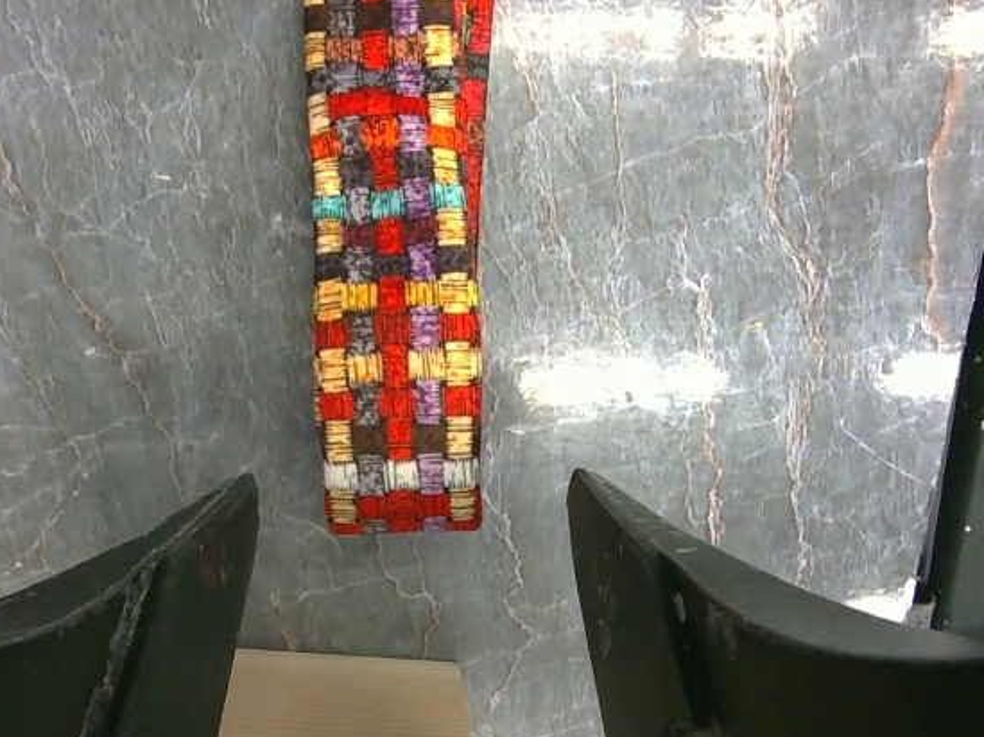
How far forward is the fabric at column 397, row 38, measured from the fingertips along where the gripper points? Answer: about 0.075 metres
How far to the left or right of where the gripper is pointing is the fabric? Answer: left 0.003 metres
